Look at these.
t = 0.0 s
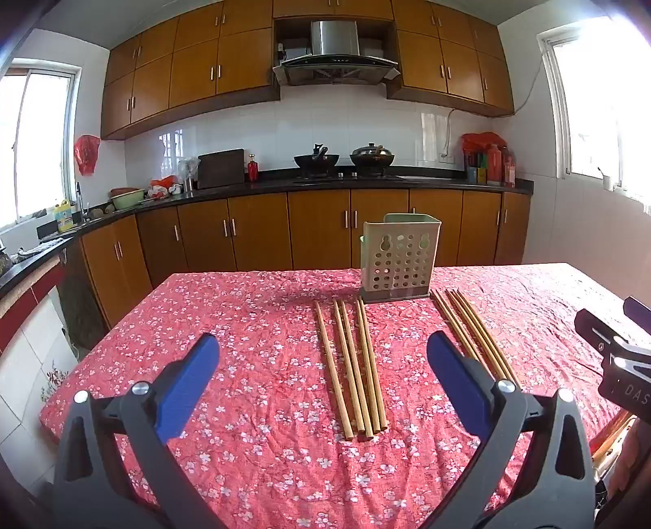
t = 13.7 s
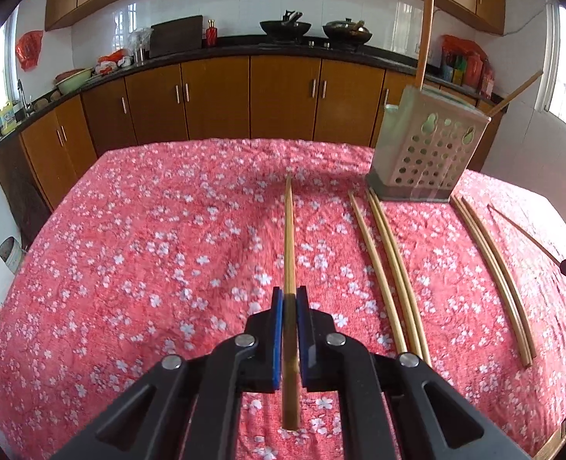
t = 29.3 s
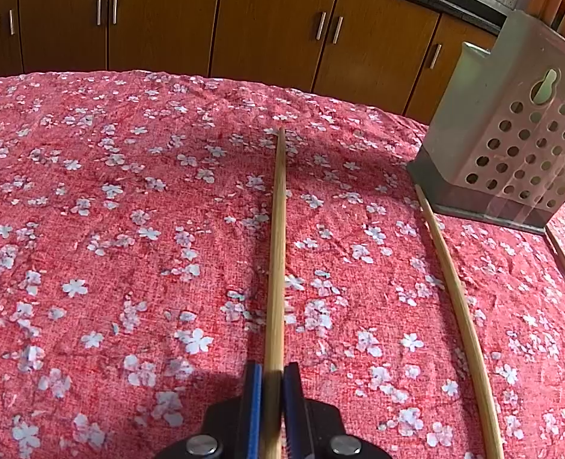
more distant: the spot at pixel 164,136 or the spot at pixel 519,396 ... the spot at pixel 164,136
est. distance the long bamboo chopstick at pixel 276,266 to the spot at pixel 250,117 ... 15 cm
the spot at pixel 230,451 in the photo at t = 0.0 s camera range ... 18 cm
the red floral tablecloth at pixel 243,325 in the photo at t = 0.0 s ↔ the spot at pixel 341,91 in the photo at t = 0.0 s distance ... 204 cm
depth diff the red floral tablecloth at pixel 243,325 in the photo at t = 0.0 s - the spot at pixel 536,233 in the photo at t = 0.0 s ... -112 cm
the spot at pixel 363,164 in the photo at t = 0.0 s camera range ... 164 cm
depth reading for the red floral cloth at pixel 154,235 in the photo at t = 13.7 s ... 22 cm
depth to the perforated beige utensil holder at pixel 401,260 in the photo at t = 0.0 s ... 41 cm
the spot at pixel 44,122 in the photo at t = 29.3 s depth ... 22 cm
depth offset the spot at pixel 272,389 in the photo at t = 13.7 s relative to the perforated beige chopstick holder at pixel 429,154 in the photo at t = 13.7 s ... -16 cm
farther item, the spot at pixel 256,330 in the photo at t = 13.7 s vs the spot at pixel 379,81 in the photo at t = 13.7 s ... the spot at pixel 379,81 in the photo at t = 13.7 s
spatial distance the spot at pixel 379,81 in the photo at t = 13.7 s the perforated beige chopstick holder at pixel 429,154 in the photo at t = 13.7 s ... 123 cm
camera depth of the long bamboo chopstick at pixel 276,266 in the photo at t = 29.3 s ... 16 cm
